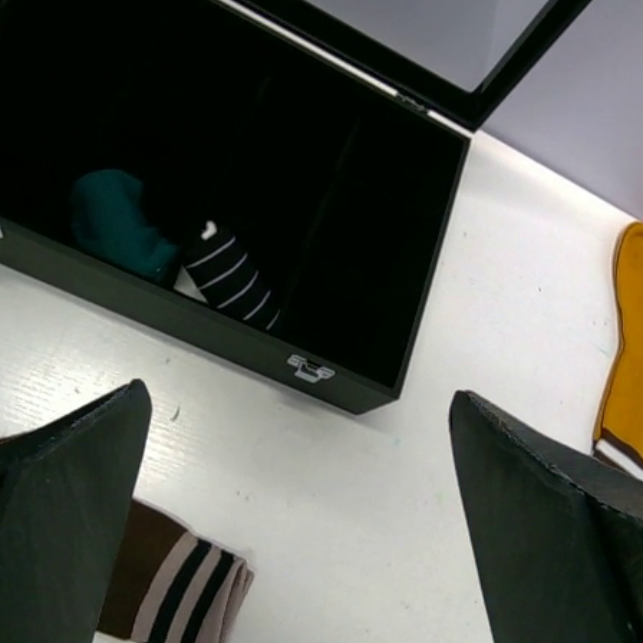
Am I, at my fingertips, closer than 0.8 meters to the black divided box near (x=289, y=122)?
yes
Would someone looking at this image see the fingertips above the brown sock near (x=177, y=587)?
yes
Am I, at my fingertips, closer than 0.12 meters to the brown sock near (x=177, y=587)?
no
